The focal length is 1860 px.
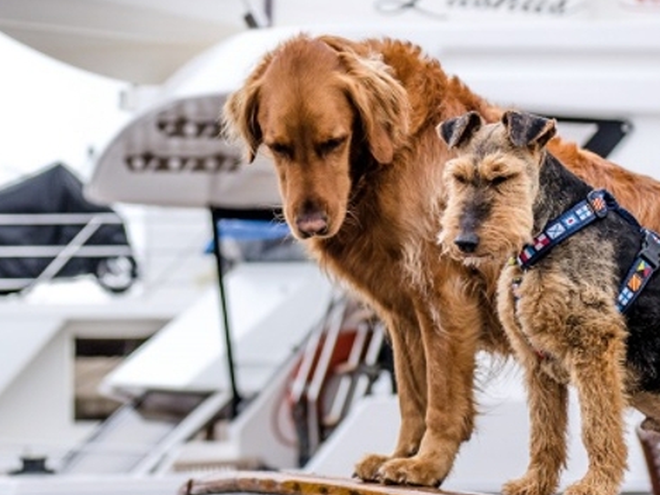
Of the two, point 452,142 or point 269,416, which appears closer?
point 452,142

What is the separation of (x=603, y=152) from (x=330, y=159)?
13.6 ft

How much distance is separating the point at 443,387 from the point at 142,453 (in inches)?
318

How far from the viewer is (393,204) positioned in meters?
4.02

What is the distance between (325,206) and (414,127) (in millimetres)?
369

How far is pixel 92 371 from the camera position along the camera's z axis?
1730 cm

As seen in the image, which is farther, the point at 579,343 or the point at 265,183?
the point at 265,183

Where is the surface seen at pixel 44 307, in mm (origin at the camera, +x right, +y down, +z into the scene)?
(-2551, 535, 16595)

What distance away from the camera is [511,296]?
11.5ft

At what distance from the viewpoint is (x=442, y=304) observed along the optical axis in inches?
156

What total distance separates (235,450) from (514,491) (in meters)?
7.09

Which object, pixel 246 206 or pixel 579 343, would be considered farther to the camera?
pixel 246 206

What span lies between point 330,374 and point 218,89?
2704 millimetres

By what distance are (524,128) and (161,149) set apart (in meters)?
6.27

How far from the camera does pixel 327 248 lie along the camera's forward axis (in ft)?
13.4

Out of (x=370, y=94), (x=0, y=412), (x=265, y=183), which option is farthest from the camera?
(x=0, y=412)

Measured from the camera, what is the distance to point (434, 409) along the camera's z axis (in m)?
3.96

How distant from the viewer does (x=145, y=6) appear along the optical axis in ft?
36.7

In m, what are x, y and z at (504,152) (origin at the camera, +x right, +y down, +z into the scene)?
(0.32, -0.17, 3.40)

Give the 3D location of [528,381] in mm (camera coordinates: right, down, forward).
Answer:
(380, 257, 3584)

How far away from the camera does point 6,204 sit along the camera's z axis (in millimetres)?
19853

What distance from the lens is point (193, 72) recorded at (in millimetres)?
8459

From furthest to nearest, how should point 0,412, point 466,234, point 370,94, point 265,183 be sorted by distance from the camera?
point 0,412
point 265,183
point 370,94
point 466,234
